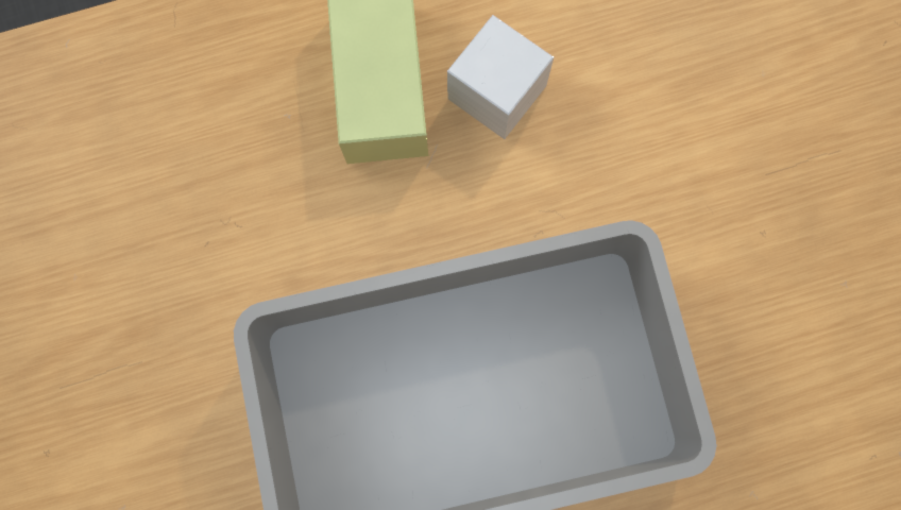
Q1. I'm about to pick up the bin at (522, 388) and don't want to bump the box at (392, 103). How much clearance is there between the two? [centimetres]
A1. 6 centimeters

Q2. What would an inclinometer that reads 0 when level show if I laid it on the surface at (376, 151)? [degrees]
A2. 90°

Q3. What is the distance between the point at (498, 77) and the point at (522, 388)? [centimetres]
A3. 13 centimeters

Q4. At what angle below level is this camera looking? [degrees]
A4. 79°

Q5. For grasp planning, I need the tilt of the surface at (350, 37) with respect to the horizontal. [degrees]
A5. 0°

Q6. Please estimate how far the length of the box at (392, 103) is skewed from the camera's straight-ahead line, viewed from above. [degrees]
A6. 4°

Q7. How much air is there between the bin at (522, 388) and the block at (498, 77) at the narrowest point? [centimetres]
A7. 6 centimeters

